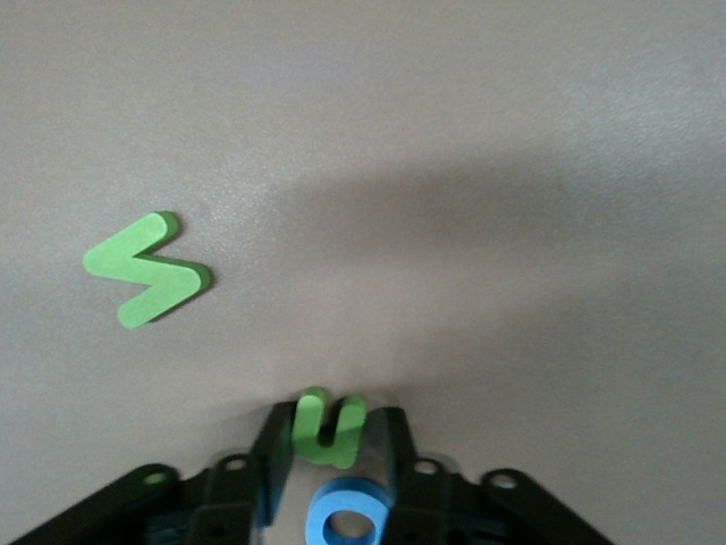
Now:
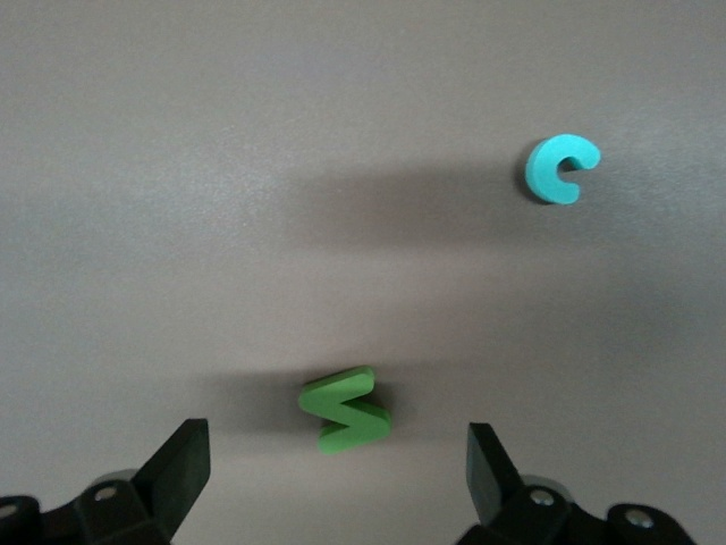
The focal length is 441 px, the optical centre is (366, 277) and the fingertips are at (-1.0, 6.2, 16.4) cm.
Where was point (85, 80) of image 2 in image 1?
out of view
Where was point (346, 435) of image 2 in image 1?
[149, 298]
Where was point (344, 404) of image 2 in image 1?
[139, 257]
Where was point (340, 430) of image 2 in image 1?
[142, 293]
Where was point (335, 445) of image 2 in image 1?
[138, 314]
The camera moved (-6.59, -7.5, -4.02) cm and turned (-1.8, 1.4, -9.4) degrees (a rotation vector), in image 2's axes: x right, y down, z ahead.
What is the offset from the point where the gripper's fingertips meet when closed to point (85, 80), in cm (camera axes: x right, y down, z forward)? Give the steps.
In image 1: out of view, so can't triangulate
Depth: about 16.6 cm
Right of the camera = (x - centre x) * depth / focal length = (85 - 366) * 16.6 / 441 = -10.6 cm
Down from the camera = (y - centre y) * depth / focal length = (80 - 277) * 16.6 / 441 = -7.4 cm
Offset = (right, down, depth) - fingertips = (-10.6, -7.4, 16.6) - (-1.0, 6.2, 16.4) = (-9.6, -13.6, 0.2) cm
Between the fingers? no
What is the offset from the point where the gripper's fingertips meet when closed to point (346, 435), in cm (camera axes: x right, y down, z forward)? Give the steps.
In image 1: (149, 298)
Lens distortion: small
With the camera's turn undone = (149, 298) rotated by (1.8, -1.4, 9.4) degrees = (136, 247)
Shift in x = 136 - 346 = -210 px
Pixels from centre = 136 - 366 = -230 px
Depth = (focal length * move right - pixels from centre * move ahead) / shift = (441 * (-6.59) - (-230) * (-4.02)) / (-210) = (-2906.19 - 924.6) / (-210) = -3830.79 / (-210) = 18.2 cm
Right of the camera = (x - centre x) * depth / focal length = (346 - 366) * 18.2 / 441 = -0.8 cm
Down from the camera = (y - centre y) * depth / focal length = (435 - 277) * 18.2 / 441 = 6.5 cm
Offset = (right, down, depth) - fingertips = (-0.8, 6.5, 18.2) - (-1.0, 6.2, 16.4) = (0.2, 0.3, 1.8) cm
Between the fingers? no
